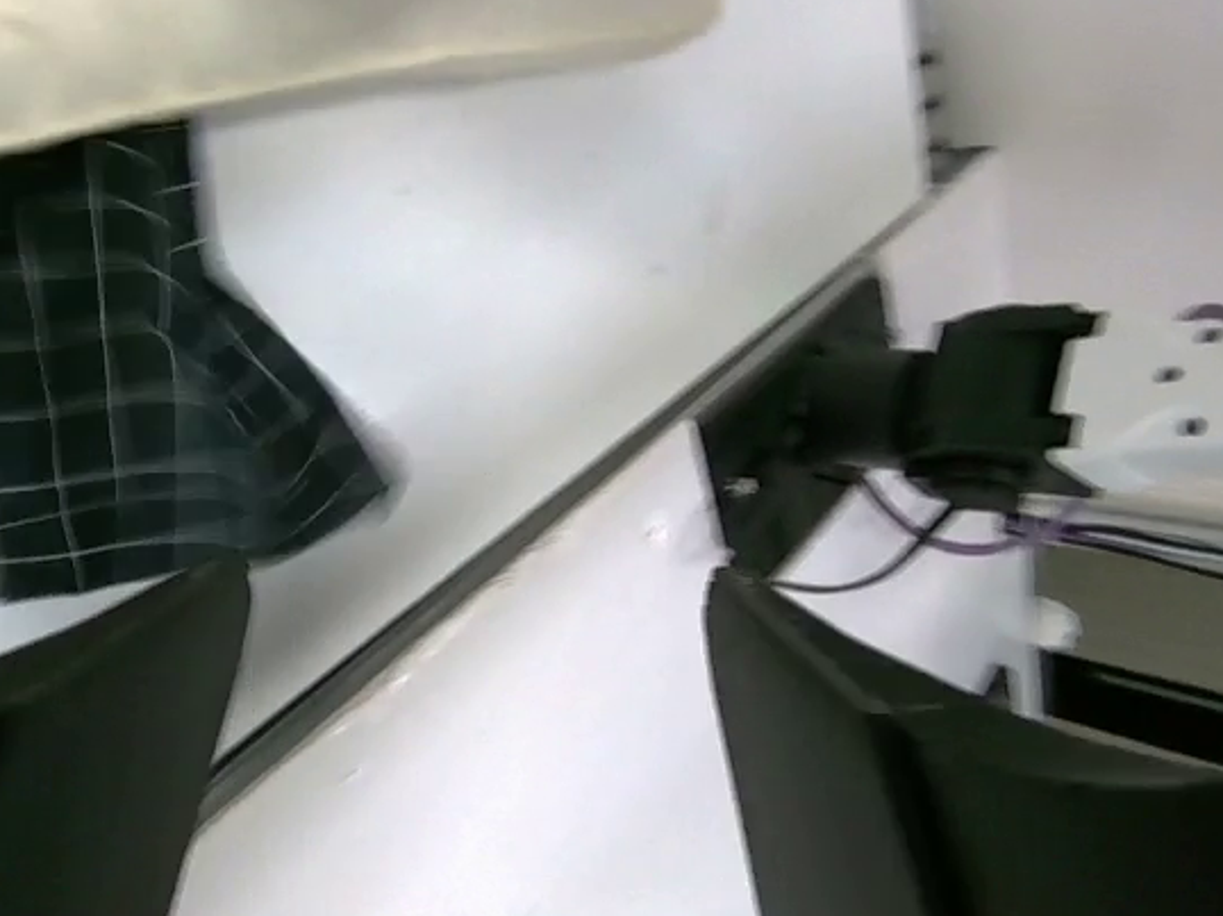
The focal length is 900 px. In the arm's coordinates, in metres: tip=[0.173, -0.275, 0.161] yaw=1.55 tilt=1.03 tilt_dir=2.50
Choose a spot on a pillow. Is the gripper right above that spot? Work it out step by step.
Pillow: at (235, 21)
Going straight down, the gripper lands at: (152, 498)
Offset right in the image: about 0.025 m
Offset up in the image: about 0.132 m
Image right, in the arm's axes = (cos(yaw), sin(yaw)) = (cos(1.55), sin(1.55)) = (0.021, 1.000)
Image up, in the arm's axes = (-sin(yaw), cos(yaw)) = (-1.000, 0.021)
Move = offset right * image right + offset up * image up = 0.025 * (0.021, 1.000) + 0.132 * (-1.000, 0.021) = (-0.131, 0.028) m
Target = tip + move = (0.173, -0.275) + (-0.131, 0.028) = (0.042, -0.247) m
Distance to move = sqrt((-0.131)^2 + 0.028^2) = 0.134 m
Lined up (within 0.02 m)? 0.134 >= 0.02, so no
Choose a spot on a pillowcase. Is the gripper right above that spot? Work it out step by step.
Pillowcase: at (7, 428)
Going straight down, the gripper lands at: (152, 498)
Offset right in the image: about -0.034 m
Offset up in the image: about 0.020 m
Image right, in the arm's axes = (cos(yaw), sin(yaw)) = (cos(1.55), sin(1.55)) = (0.021, 1.000)
Image up, in the arm's axes = (-sin(yaw), cos(yaw)) = (-1.000, 0.021)
Move = offset right * image right + offset up * image up = -0.034 * (0.021, 1.000) + 0.020 * (-1.000, 0.021) = (-0.021, -0.034) m
Target = tip + move = (0.173, -0.275) + (-0.021, -0.034) = (0.152, -0.309) m
Distance to move = sqrt((-0.021)^2 + (-0.034)^2) = 0.040 m
Lined up (within 0.02 m)? 0.040 >= 0.02, so no
